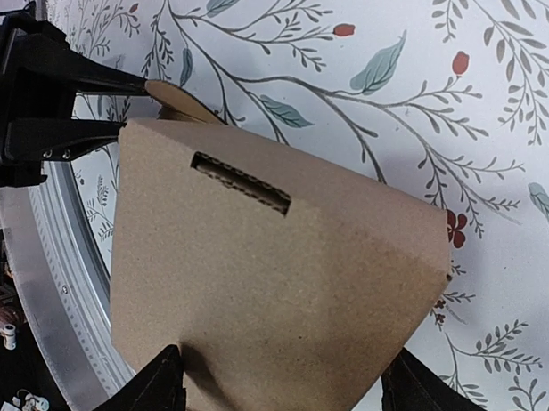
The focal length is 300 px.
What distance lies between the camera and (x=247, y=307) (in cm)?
7.5

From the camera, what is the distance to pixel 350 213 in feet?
0.214

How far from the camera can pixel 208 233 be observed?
0.253 feet

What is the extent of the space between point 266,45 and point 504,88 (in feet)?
0.343

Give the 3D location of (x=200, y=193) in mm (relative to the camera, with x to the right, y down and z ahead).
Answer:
(-19, -3, 76)

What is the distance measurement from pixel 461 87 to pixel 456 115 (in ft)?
0.036

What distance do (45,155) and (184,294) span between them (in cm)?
13.2

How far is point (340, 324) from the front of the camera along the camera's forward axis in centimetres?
6.4

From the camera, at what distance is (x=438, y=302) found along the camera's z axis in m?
0.105

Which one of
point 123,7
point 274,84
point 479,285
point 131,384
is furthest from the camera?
point 123,7

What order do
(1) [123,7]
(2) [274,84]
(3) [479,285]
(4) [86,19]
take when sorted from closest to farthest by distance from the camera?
(3) [479,285]
(2) [274,84]
(1) [123,7]
(4) [86,19]

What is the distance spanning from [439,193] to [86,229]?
1.009ft

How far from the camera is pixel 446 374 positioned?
0.105 meters

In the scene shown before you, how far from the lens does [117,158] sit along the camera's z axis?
0.202 m

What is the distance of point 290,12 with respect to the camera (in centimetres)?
12.1

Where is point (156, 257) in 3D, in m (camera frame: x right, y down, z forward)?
(-0.037, 0.016, 0.090)

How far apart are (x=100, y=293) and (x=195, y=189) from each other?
9.96 inches

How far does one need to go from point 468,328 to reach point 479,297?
0.047ft

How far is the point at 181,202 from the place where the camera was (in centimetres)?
8.0

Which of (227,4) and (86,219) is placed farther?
(86,219)

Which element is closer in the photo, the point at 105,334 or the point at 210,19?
the point at 210,19

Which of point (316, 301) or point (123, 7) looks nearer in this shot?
point (316, 301)

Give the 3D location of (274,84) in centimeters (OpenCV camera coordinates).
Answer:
(0.0, -5.5, 13.0)
